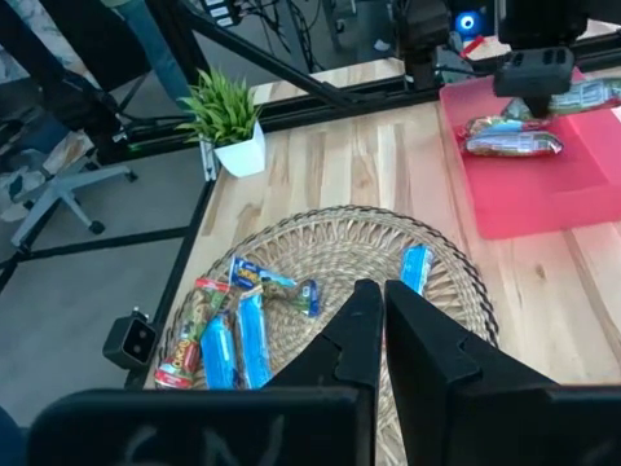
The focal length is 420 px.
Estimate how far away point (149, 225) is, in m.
1.975
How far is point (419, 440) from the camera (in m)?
0.076
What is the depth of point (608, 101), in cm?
37.2
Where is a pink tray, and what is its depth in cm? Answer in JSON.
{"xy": [516, 205], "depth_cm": 44.5}
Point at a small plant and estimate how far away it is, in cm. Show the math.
Pixel: (224, 110)
Opposite edges: (180, 98), (254, 121)
Span in pixels = sqrt((254 - 180)^2 + (121 - 98)^2) = 77 px
Real span: about 11.1 cm
Distance = focal length * real span / span in pixels = 420 * 11.1 / 77 = 60.5 cm
